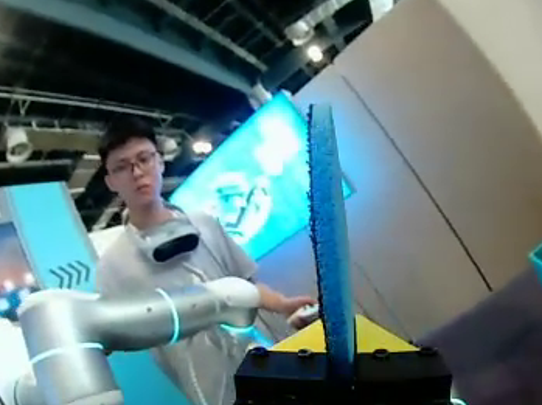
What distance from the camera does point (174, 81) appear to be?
637.3 cm

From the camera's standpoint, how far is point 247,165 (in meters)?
1.773

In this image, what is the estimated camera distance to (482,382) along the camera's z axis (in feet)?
1.427

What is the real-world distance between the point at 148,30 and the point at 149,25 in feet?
0.461

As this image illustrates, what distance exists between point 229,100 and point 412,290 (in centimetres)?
659.2

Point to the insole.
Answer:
(326, 236)

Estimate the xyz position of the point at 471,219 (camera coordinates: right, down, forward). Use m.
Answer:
(1.061, 0.097, 1.514)

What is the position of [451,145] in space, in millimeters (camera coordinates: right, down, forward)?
(897, -295, 1452)

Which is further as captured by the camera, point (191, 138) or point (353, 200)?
point (191, 138)

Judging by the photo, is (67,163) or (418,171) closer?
(418,171)

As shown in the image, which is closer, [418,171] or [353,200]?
[418,171]

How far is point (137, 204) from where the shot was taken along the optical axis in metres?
0.937

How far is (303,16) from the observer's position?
19.712ft

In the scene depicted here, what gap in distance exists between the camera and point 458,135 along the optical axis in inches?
55.26

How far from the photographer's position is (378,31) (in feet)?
4.892

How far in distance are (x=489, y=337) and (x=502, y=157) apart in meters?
1.115

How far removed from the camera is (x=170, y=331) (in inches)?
20.19

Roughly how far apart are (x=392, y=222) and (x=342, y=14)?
649.7 centimetres
